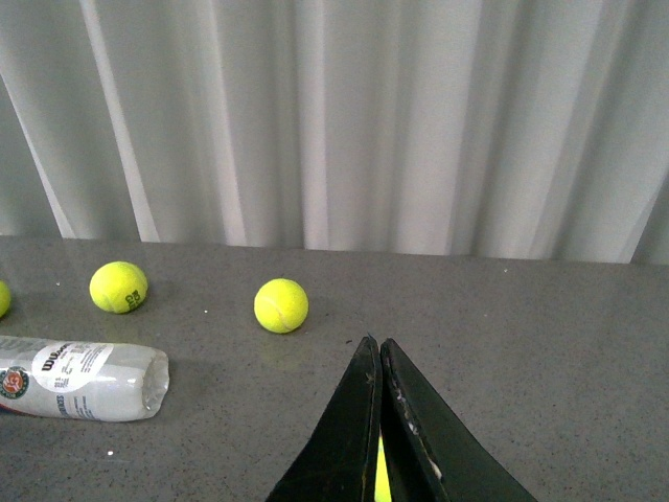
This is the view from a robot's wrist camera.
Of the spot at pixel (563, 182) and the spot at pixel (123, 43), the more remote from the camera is the spot at pixel (563, 182).
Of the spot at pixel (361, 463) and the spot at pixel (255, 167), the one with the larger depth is the spot at pixel (255, 167).
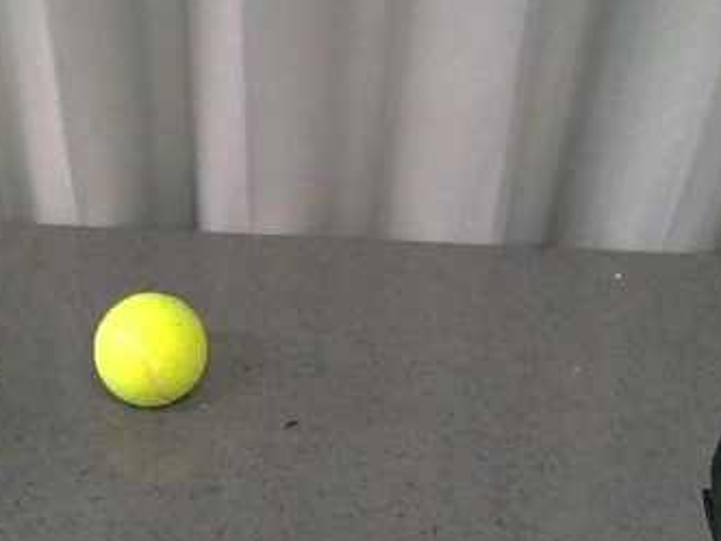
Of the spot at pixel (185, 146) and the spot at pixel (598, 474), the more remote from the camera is the spot at pixel (185, 146).
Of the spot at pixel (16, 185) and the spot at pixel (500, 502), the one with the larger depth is the spot at pixel (16, 185).
